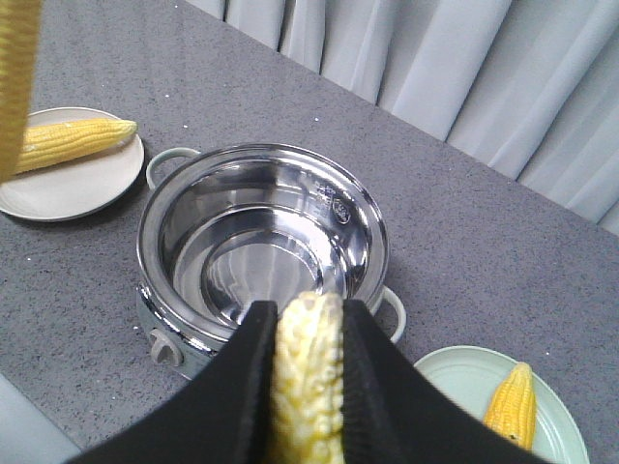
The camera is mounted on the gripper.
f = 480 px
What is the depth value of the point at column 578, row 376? Around 547 millimeters.
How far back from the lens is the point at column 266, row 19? Around 833 millimeters.
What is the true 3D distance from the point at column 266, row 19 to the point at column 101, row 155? Around 382 millimeters.
